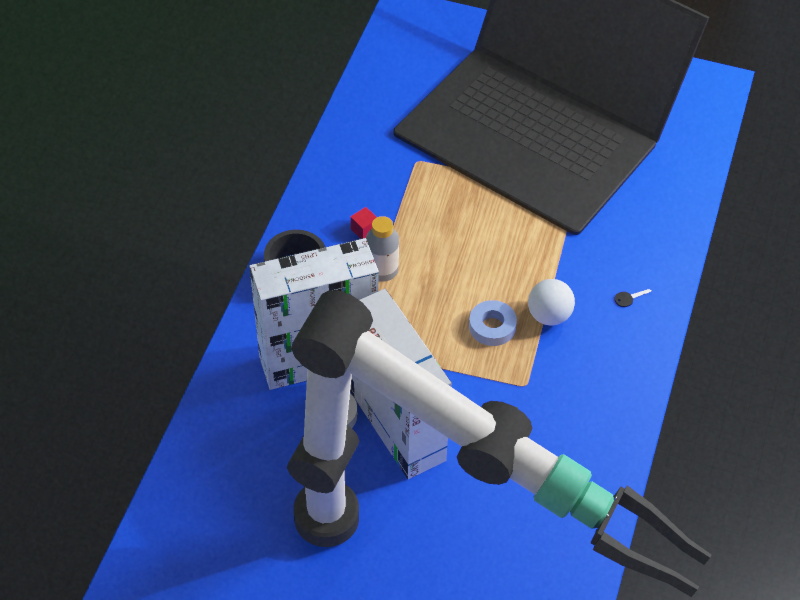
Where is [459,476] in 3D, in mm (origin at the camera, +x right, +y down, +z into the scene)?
(80, 237, 2040)

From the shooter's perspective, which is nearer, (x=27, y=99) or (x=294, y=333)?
(x=294, y=333)

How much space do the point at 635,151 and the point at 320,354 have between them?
93.4 cm

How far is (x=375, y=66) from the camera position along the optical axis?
8.227 ft

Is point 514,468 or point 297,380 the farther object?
point 297,380

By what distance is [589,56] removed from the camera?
241.2cm

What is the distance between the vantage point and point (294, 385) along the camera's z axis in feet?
6.97

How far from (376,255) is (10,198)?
63.49 inches

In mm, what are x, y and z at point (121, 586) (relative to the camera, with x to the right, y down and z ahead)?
(-356, 366, 1937)

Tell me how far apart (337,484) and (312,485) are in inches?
1.57

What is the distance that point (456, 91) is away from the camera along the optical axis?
245.8 centimetres

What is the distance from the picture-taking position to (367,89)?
2.48 m

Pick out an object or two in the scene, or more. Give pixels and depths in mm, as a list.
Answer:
- key (628, 298): 2221 mm
- ball (551, 302): 2142 mm

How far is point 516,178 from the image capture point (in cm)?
234.7

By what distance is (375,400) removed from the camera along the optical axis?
2022mm

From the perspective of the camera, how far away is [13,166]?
3593mm

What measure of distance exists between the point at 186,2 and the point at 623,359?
216.3cm
